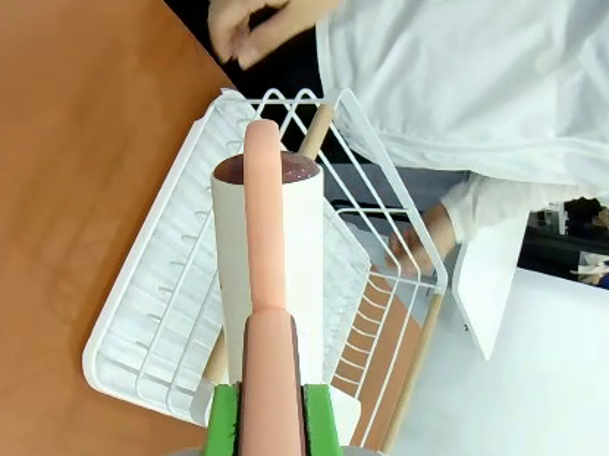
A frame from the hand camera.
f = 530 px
- Estimate how far from the lens the probable lint roller at (x=270, y=267) is.
- 6.1 inches
- The dish rack at (x=154, y=326) closer than the spot at pixel (x=575, y=427)?
- Yes
- Of the spot at pixel (x=354, y=252) and the spot at pixel (x=584, y=318), which sits deeper in the scene?
- The spot at pixel (x=584, y=318)
- Estimate the distance from the camera to the spot at pixel (x=219, y=443).
- 4.6 inches
- What's the 3D distance the probable lint roller at (x=270, y=267) to the spot at pixel (x=584, y=318)?
- 64.2 inches
- How far is the spot at pixel (x=470, y=437) away from the dish rack at (x=154, y=326)?
- 52.1 inches
